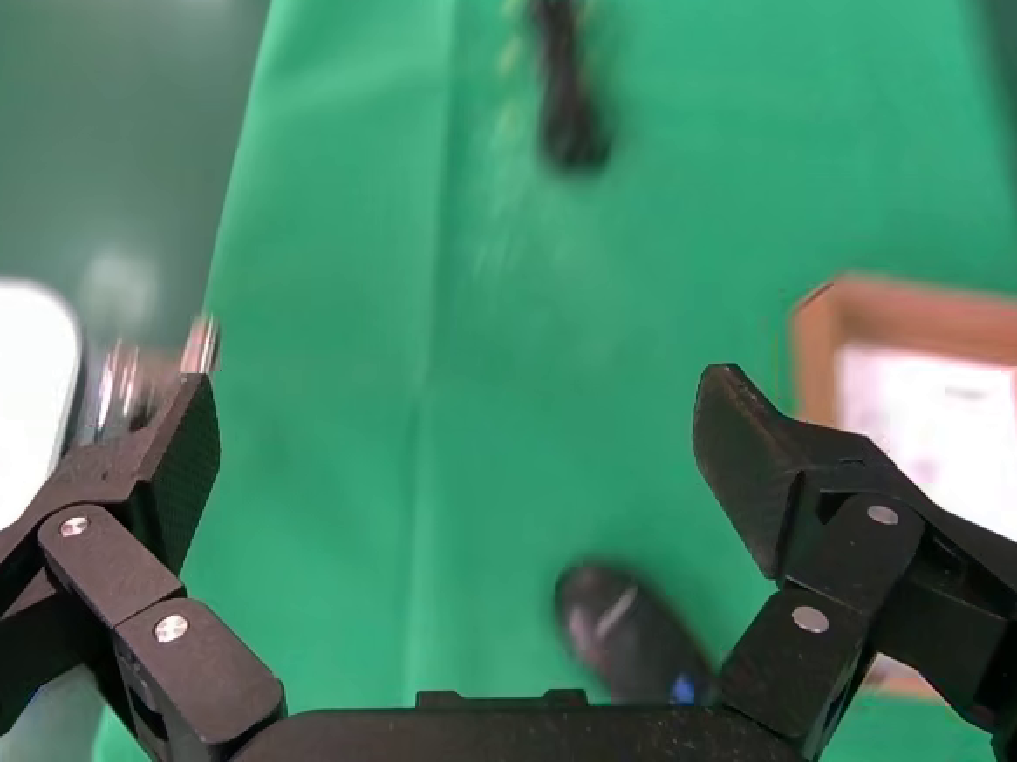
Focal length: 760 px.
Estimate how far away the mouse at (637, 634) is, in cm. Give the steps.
Actual size ≈ 5.8 cm
Opposite edges: (592, 674), (670, 607)
Size in pixels = √((670 - 592)² + (674 - 607)²) = 103 px
Depth = focal length · actual size / size in pixels = 760 · 5.8 / 103 = 42.8 cm
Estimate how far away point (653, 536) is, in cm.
46.8
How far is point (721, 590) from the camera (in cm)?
45.9
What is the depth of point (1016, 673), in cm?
8.9
